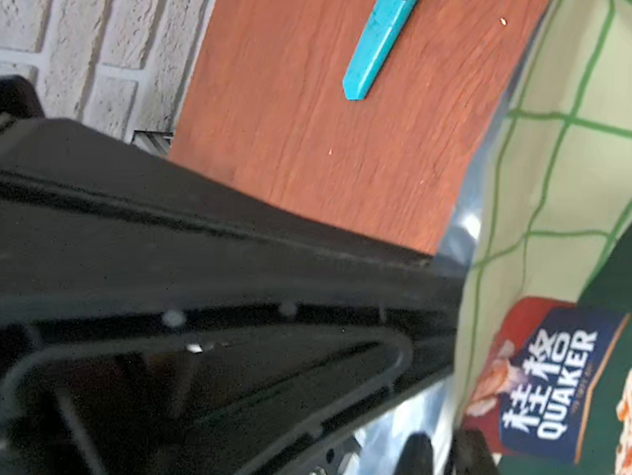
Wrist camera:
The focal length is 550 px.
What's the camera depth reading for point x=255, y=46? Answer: 0.504m
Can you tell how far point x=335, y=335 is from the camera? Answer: 0.099m
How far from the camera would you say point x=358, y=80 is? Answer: 0.392m
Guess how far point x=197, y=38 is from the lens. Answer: 0.640m
